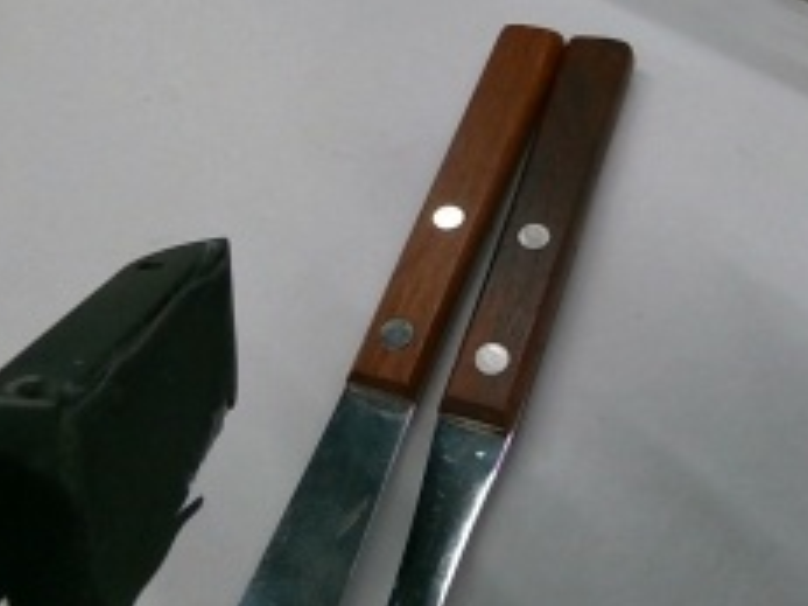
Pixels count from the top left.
The knife at pixel (295, 593) lies at roughly 0.11 m from the camera.
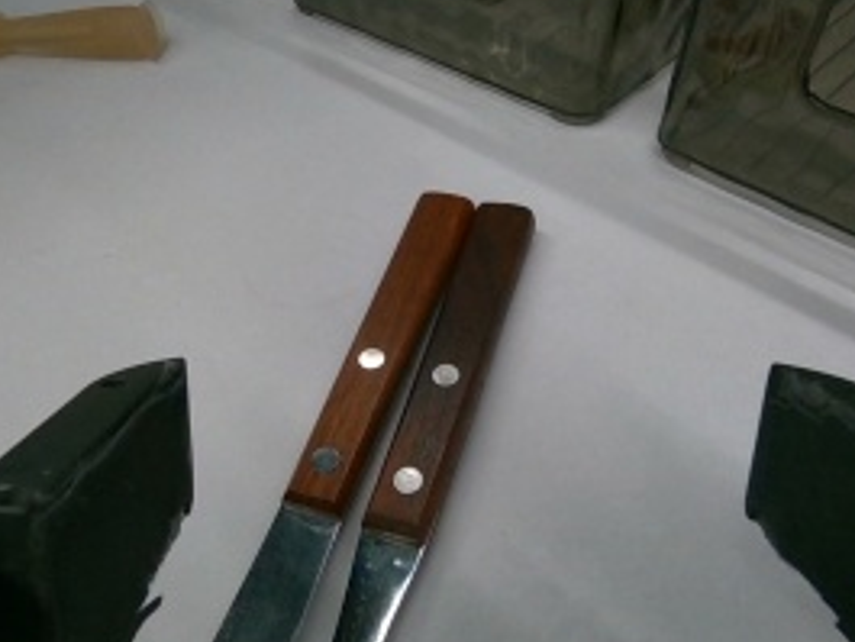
The knife at pixel (291, 569) lies at roughly 0.13 m from the camera.
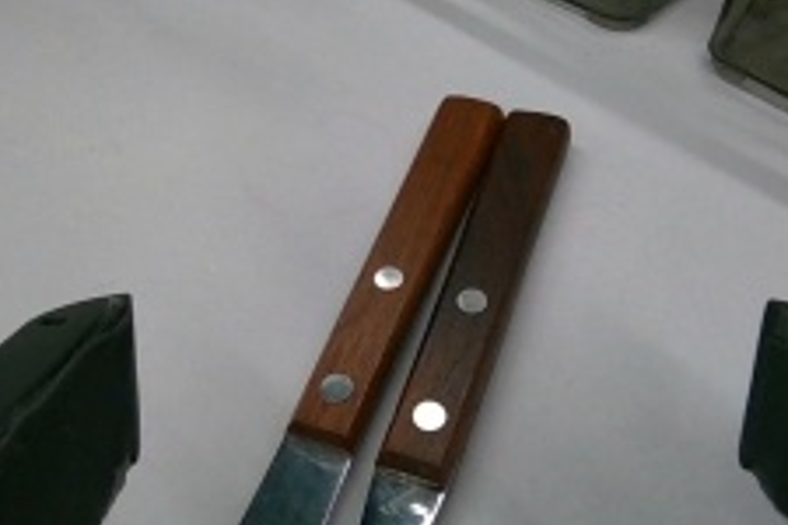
The darker handle at pixel (422, 446) lies at roughly 0.13 m from the camera.
